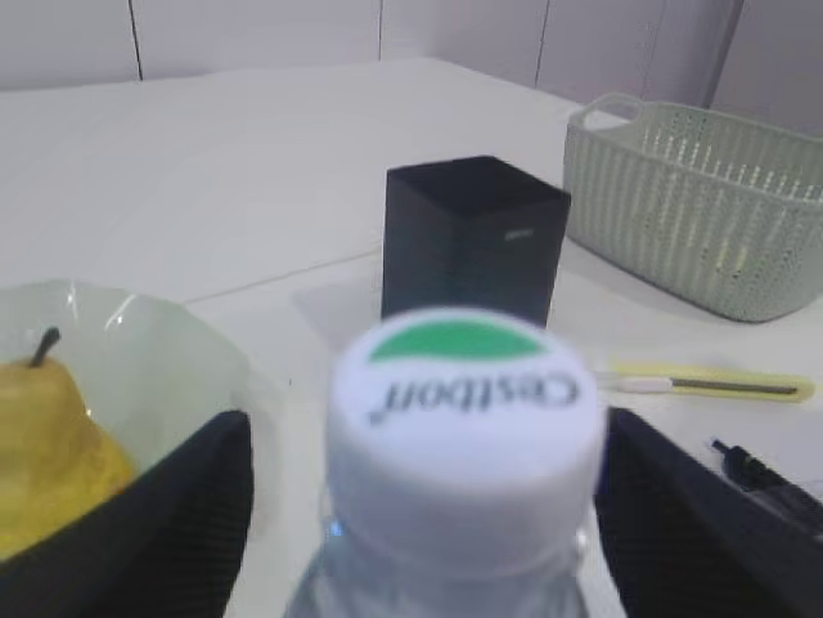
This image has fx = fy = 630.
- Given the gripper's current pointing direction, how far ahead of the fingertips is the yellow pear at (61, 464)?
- Roughly 7.5 cm.
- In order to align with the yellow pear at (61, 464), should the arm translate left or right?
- Left.
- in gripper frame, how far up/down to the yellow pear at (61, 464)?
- Down: 5.8 cm.
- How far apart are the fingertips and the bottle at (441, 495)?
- Roughly 4.4 cm.
